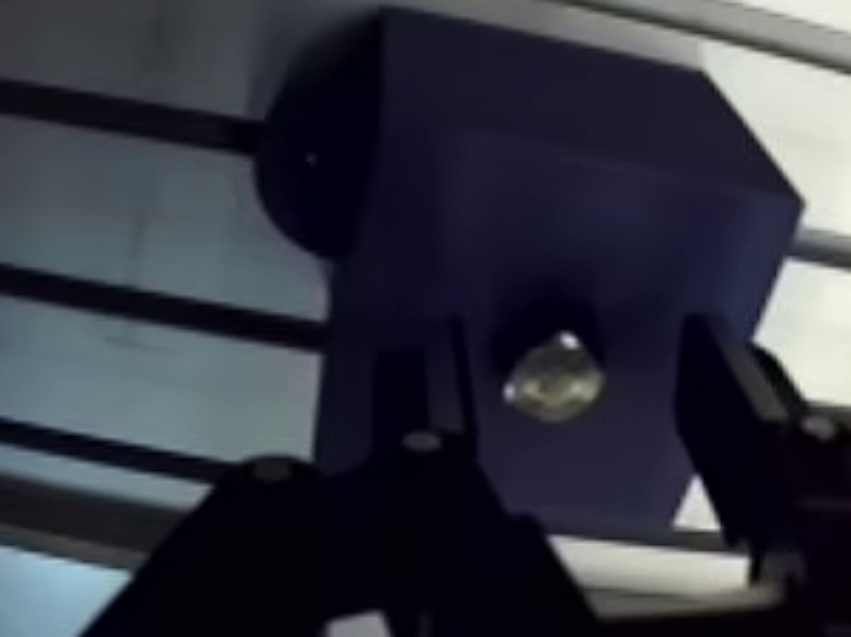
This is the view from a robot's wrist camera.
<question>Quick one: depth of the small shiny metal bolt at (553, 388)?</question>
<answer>~18.2 centimetres</answer>
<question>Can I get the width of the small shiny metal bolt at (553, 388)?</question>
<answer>~1.5 centimetres</answer>
